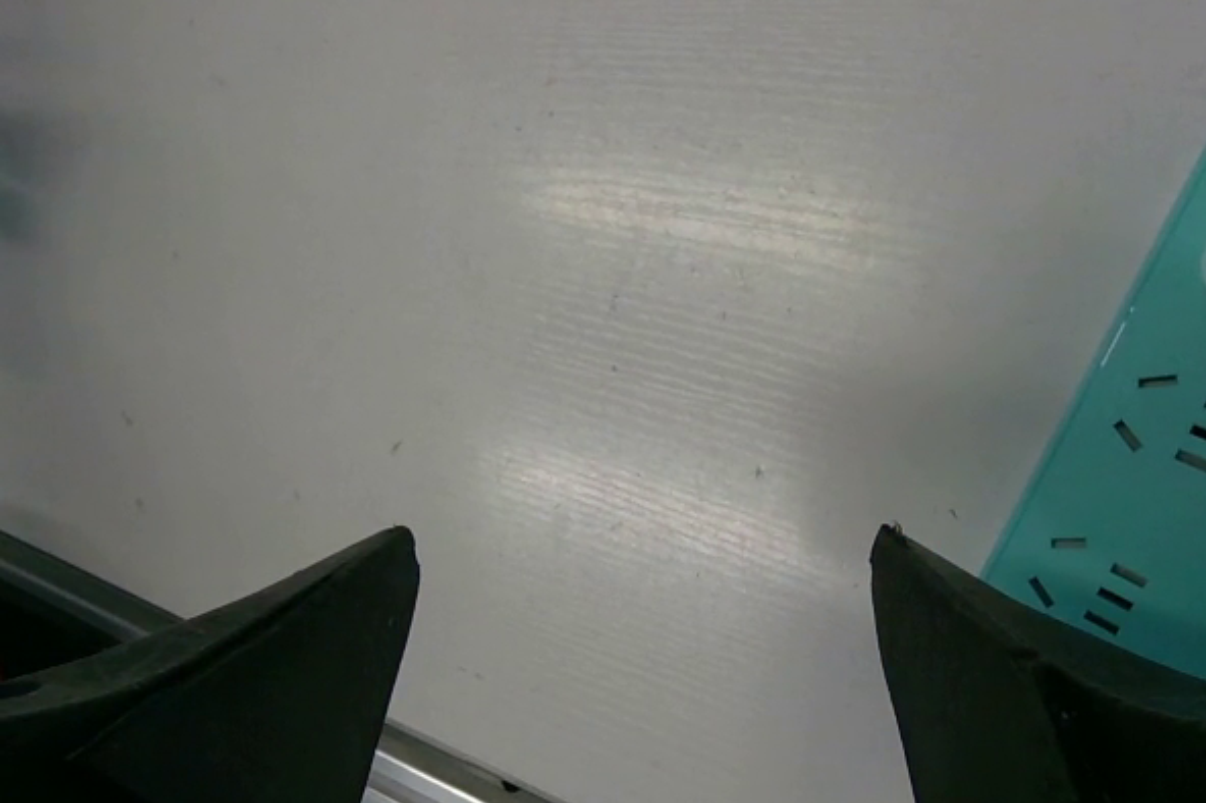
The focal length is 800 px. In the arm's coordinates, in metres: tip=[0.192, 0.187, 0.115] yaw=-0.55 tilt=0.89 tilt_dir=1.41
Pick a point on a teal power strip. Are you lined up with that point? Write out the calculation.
Teal power strip: pixel (1162, 506)
Spot straight below the gripper: (802, 488)
Offset right in the image ≈ 0.092 m
Offset up in the image ≈ 0.003 m
Image right, in the arm's axes = (cos(yaw), sin(yaw)) = (cos(-0.55), sin(-0.55)) = (0.853, -0.523)
Image up, in the arm's axes = (-sin(yaw), cos(yaw)) = (0.523, 0.853)
Move = offset right × image right + offset up × image up = 0.092 × (0.853, -0.523) + 0.003 × (0.523, 0.853) = (0.080, -0.046) m
Target = tip + move = (0.192, 0.187) + (0.080, -0.046) = (0.272, 0.141) m
Distance to move = √(0.080² + (-0.046)²) = 0.092 m
Lined up (within 0.02 m)? 0.092 ≥ 0.02, so no
